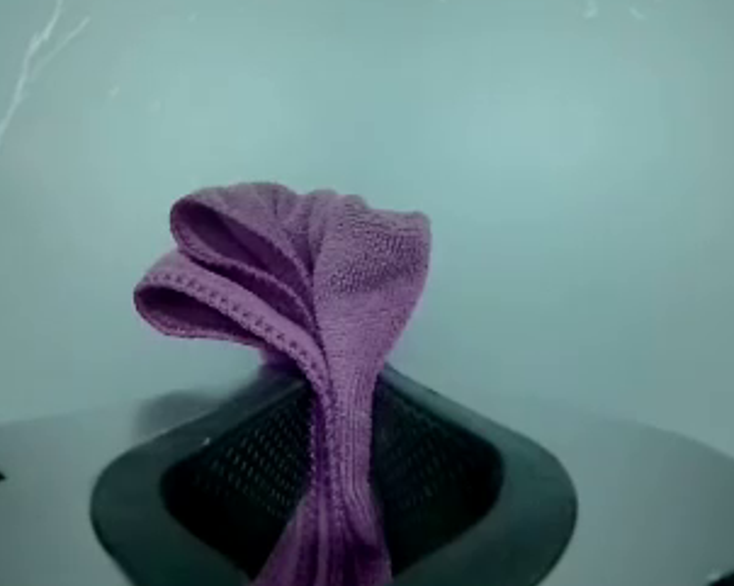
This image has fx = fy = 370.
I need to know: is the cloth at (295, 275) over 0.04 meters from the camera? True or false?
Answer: True
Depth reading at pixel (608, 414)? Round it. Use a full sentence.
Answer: By my estimate, pixel (608, 414) is 0.16 meters from the camera.
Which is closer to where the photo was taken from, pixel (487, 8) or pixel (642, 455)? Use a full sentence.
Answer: Of the two, pixel (487, 8) and pixel (642, 455), the one nearest the camera is pixel (642, 455).
